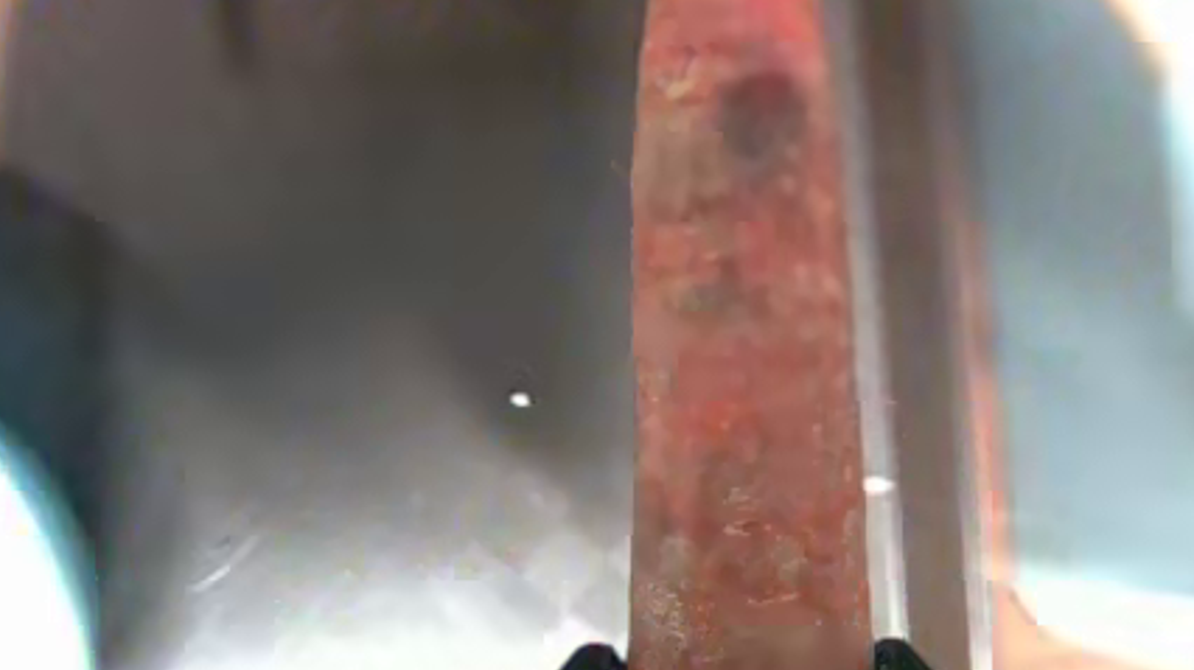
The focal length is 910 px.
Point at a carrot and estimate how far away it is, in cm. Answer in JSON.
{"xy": [752, 637], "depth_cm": 7.8}
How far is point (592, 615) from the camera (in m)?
0.179
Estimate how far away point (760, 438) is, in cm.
8.3
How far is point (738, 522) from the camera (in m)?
0.080
